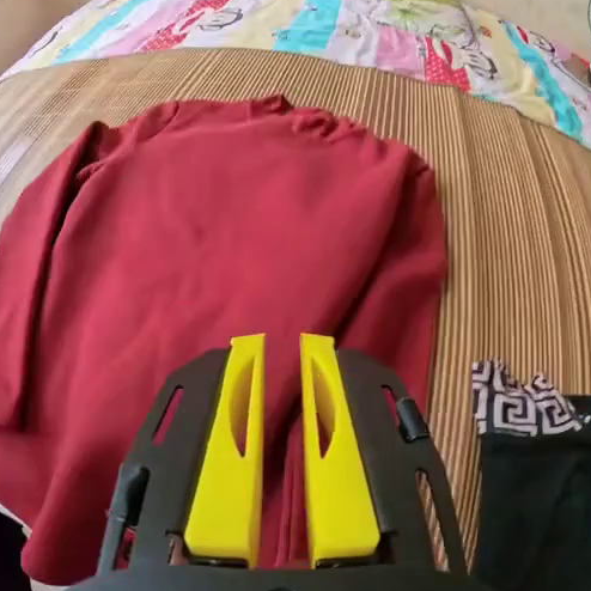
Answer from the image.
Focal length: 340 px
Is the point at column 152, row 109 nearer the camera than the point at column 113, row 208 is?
Nope
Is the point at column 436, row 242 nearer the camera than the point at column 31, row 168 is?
Yep
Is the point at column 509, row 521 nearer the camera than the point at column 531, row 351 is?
Yep
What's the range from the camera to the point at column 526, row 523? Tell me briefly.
Somewhere near 240 mm.
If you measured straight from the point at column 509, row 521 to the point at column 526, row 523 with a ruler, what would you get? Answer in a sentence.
My estimate is 25 mm.
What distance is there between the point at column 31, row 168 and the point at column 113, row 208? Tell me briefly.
About 298 mm.
